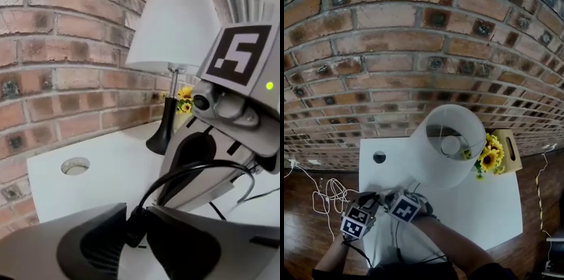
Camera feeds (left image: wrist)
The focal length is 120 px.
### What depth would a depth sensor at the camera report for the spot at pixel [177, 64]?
15.7 cm

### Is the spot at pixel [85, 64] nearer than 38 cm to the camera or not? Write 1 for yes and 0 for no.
1

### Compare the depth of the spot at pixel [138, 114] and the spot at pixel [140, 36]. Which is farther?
The spot at pixel [138, 114]

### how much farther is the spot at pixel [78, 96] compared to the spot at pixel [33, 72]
9.3 cm

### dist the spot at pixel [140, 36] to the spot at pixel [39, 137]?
28.8 cm

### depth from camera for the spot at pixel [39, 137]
22.2 cm

